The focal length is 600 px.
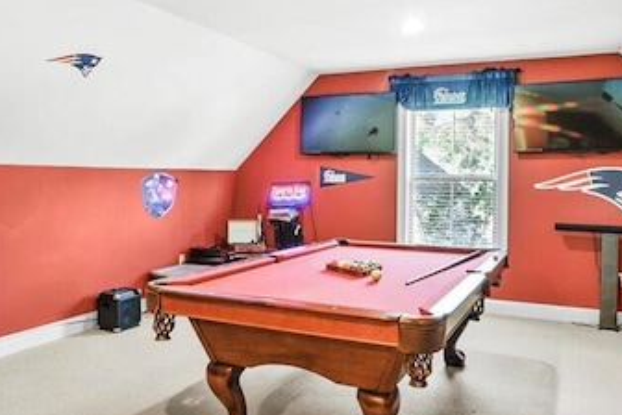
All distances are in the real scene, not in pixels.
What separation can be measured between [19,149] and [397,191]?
3.52 m

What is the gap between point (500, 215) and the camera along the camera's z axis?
5685 mm

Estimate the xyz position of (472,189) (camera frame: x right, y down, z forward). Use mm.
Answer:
(1525, -176, 5831)

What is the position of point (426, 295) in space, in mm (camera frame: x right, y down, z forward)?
(499, 383, 2686)

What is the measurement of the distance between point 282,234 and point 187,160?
1.24 meters

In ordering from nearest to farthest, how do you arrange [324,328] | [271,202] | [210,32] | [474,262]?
[324,328] < [474,262] < [210,32] < [271,202]

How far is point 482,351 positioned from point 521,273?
4.58 ft

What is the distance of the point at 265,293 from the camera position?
8.75ft

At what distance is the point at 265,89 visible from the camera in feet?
19.0

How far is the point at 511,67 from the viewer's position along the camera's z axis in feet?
18.2

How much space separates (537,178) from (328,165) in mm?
2012

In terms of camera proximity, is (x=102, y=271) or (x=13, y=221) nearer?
(x=13, y=221)

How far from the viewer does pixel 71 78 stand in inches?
150

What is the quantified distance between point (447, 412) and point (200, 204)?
363 cm

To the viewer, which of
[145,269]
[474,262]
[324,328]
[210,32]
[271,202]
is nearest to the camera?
[324,328]

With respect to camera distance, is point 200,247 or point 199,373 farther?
point 200,247

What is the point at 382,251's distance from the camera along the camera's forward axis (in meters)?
4.30

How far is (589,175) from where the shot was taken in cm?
539

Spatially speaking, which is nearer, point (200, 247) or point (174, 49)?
point (174, 49)

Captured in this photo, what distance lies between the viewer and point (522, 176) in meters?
5.60

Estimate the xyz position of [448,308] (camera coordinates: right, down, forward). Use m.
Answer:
(0.52, 0.38, 2.36)

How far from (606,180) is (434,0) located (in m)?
2.60

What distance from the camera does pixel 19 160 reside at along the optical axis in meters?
4.15
